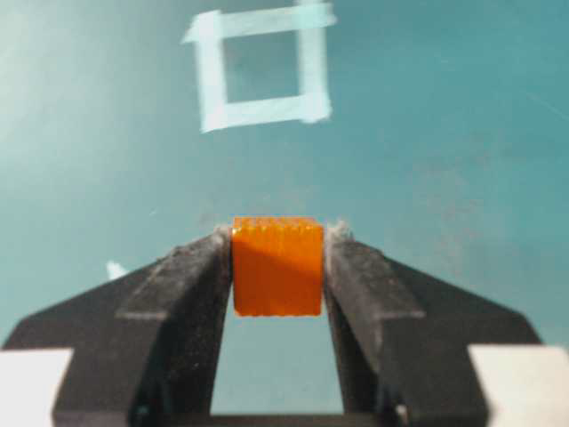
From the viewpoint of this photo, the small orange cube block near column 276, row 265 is 0.14 meters away.
